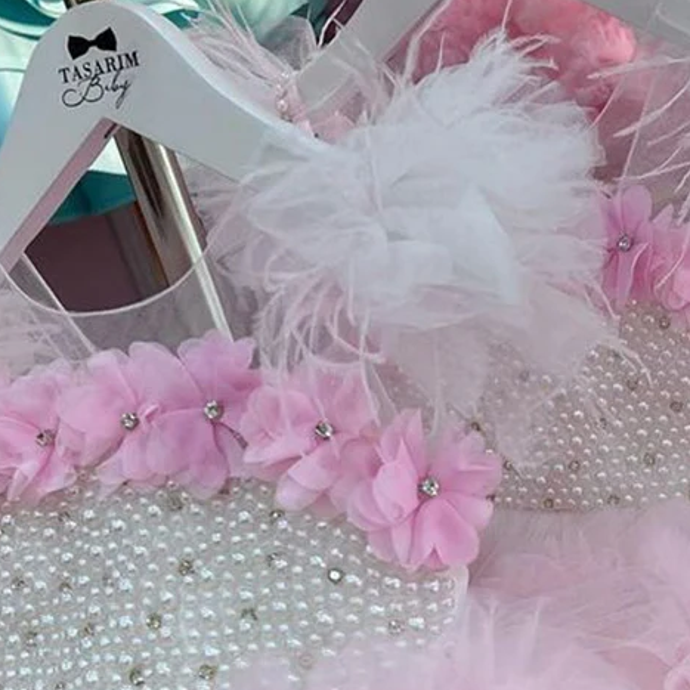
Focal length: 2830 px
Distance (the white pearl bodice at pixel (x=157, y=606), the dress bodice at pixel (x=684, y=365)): 0.3 m
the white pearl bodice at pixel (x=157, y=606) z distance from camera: 1.3 m
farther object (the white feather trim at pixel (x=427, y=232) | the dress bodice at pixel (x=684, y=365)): The dress bodice
